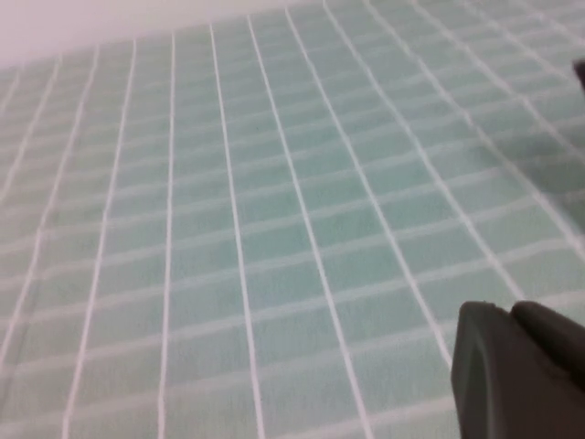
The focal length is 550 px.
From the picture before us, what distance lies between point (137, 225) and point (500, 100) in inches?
11.80

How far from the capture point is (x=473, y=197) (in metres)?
0.359

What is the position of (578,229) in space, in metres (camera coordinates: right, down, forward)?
(0.166, 0.001, 0.320)

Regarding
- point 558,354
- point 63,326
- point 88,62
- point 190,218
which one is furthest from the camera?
point 88,62

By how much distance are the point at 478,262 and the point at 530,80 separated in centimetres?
22.2

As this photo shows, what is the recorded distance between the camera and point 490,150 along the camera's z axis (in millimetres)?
395

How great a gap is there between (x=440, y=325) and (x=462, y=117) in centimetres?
21.2

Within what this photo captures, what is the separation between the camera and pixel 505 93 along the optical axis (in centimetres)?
45.2

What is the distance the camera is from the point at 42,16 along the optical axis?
703mm

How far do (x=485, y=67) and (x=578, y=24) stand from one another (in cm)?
11.8

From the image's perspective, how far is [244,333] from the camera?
30.5 cm

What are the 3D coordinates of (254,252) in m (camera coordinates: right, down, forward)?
(-0.022, 0.017, 0.356)

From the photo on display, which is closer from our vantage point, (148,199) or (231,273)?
(231,273)

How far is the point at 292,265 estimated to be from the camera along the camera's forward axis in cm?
33.9

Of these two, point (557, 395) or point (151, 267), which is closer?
point (557, 395)

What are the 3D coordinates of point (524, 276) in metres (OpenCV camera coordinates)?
(0.127, 0.027, 0.300)

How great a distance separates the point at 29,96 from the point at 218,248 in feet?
1.322

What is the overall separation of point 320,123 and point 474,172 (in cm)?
14.5

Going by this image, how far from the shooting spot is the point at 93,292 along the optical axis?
0.354m

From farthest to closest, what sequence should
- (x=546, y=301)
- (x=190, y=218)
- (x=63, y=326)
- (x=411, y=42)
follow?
(x=411, y=42)
(x=190, y=218)
(x=63, y=326)
(x=546, y=301)

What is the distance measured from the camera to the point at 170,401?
0.914 ft

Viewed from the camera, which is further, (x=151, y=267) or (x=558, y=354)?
(x=151, y=267)

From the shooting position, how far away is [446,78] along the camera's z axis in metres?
0.490
